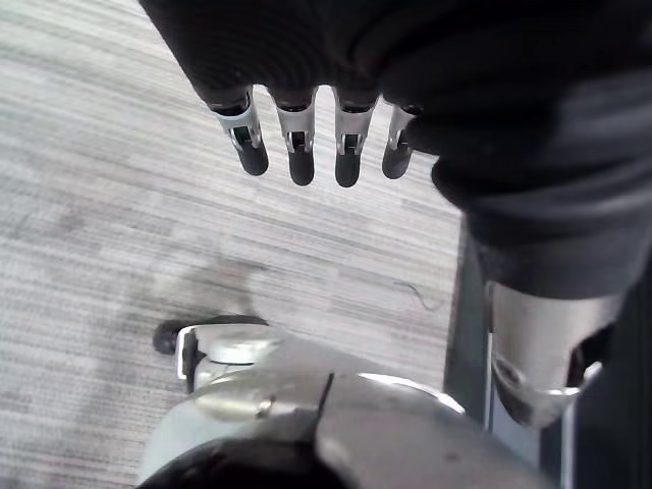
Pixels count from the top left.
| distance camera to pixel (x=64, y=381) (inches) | 20 |
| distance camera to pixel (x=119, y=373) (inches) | 20 |
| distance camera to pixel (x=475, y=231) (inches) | 3 |
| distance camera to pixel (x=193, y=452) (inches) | 5 |
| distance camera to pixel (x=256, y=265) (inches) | 24 |
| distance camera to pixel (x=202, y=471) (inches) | 5 |
